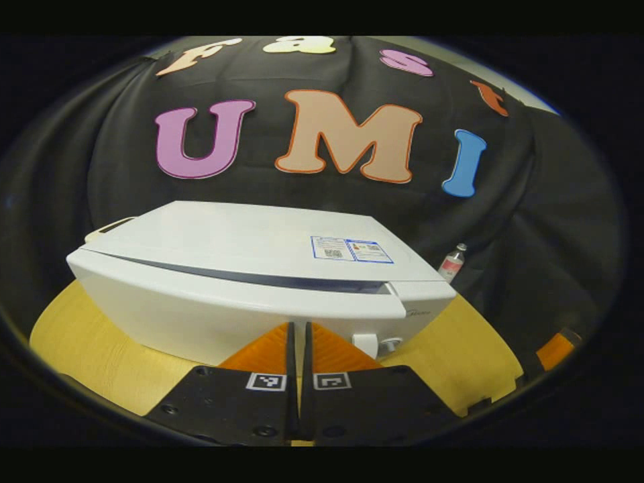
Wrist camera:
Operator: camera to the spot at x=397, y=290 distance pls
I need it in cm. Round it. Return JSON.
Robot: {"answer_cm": 17}
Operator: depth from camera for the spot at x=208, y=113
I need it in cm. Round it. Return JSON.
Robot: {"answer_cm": 40}
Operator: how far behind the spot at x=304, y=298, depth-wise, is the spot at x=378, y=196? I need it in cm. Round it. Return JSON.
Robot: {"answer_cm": 40}
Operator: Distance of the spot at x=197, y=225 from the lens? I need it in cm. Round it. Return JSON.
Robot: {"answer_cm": 23}
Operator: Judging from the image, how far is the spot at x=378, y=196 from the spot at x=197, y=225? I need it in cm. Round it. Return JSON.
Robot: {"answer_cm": 45}
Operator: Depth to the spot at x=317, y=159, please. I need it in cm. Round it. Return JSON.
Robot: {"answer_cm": 47}
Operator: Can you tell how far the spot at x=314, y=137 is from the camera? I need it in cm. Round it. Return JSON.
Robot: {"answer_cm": 45}
